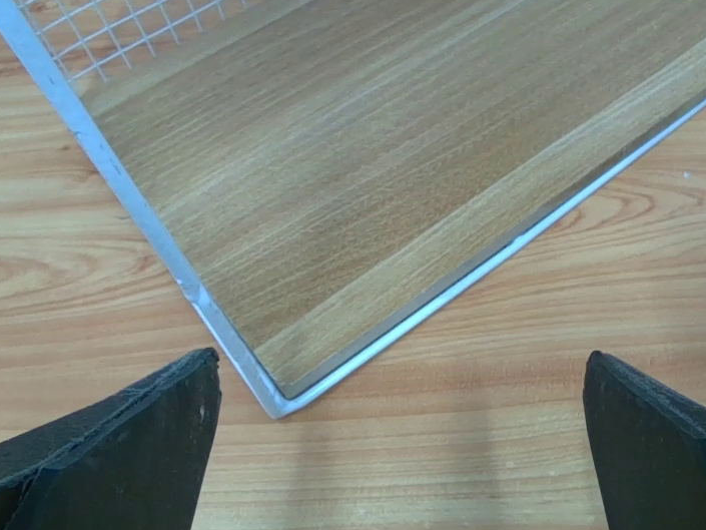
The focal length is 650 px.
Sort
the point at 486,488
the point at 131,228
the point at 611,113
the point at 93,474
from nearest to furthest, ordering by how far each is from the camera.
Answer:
the point at 93,474, the point at 486,488, the point at 611,113, the point at 131,228

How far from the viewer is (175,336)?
0.251 m

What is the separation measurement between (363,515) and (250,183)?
13.9 centimetres

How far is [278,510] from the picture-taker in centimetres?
20.7

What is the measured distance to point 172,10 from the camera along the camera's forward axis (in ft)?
1.184

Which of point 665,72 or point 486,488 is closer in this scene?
point 486,488

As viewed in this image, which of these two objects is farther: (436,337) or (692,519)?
(436,337)

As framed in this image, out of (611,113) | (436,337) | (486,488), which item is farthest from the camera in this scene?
(611,113)

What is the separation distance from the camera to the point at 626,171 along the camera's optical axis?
0.857 ft

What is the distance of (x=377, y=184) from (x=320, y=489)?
118 mm

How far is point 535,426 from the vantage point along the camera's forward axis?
0.683 ft

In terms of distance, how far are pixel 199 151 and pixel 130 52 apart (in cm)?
9.5

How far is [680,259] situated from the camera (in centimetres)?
23.4

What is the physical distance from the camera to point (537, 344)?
0.224m

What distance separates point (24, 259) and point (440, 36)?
20.9 centimetres

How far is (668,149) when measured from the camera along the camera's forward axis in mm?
264

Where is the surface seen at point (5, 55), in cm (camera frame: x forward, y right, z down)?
(37.0, -18.8, -11.3)

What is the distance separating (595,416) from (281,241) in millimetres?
145

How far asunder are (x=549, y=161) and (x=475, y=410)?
0.343 ft

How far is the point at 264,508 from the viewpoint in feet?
0.683

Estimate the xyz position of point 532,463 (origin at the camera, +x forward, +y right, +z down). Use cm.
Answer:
(20.1, 5.7, 6.3)

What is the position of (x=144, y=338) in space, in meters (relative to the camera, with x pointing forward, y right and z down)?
(0.253, -0.079, 0.028)

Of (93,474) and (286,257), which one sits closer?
(93,474)
